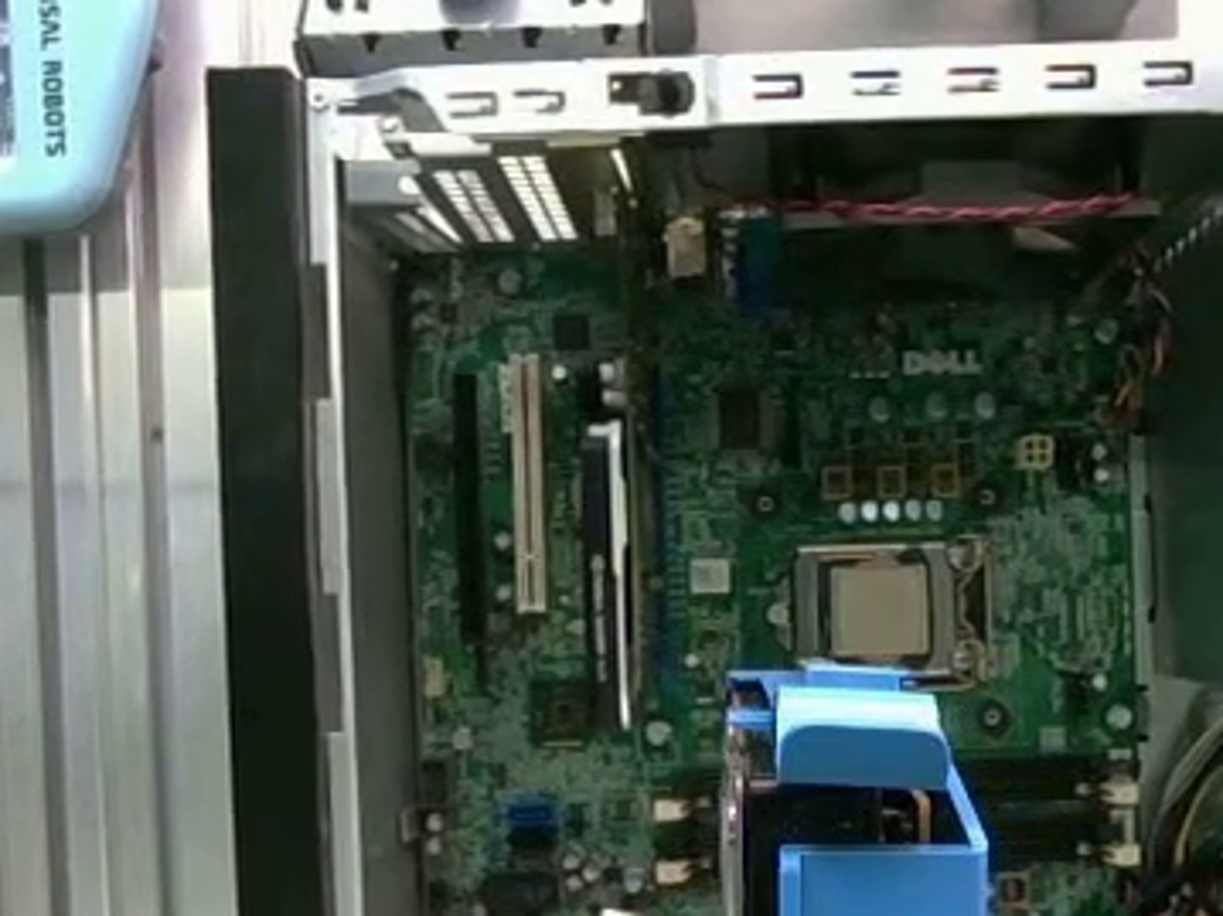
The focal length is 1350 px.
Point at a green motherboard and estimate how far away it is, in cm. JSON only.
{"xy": [686, 485], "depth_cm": 45.6}
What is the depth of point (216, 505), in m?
0.474
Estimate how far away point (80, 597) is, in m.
0.474
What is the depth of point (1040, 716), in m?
0.458
